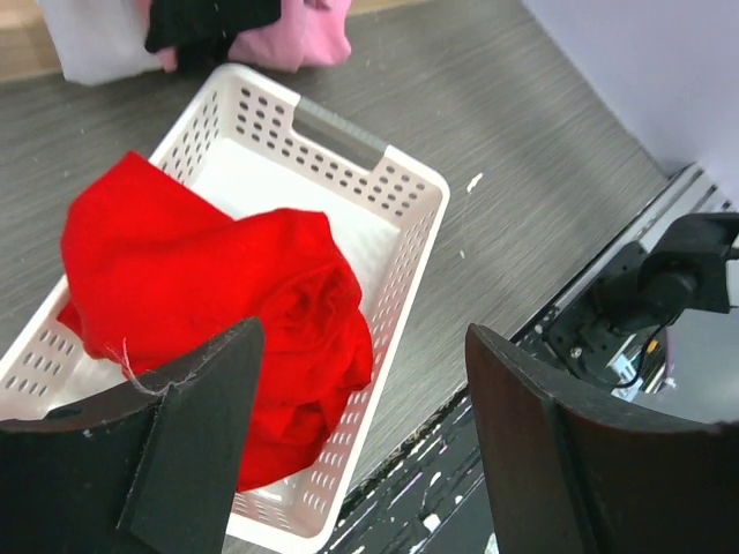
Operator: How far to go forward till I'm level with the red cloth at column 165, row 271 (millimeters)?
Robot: Still 75 millimeters.
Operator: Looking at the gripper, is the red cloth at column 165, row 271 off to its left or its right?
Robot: Left, I think.
